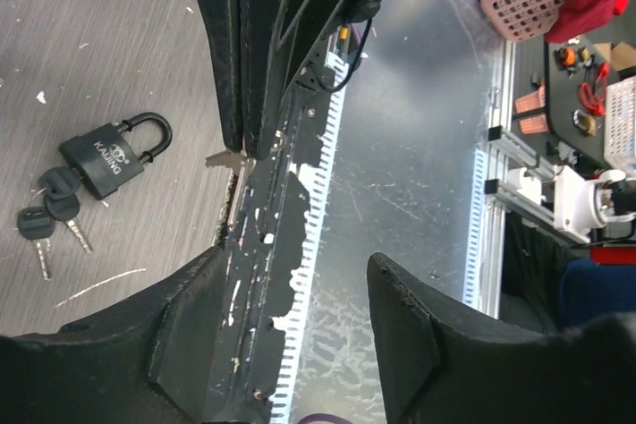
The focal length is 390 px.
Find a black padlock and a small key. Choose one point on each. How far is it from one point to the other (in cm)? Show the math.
Black padlock: pixel (98, 155), depth: about 33.7 cm
Small key: pixel (36, 223), depth: about 32.2 cm
Offset in the image plane: about 7.5 cm
Depth offset = 33.7 - 32.2 = 1.5 cm
Straight-line distance = sqrt(offset in the image plane^2 + depth offset^2) = sqrt(7.5^2 + 1.5^2) = 7.6 cm
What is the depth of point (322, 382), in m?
0.488
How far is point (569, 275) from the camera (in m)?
1.018
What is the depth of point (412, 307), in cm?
8.9
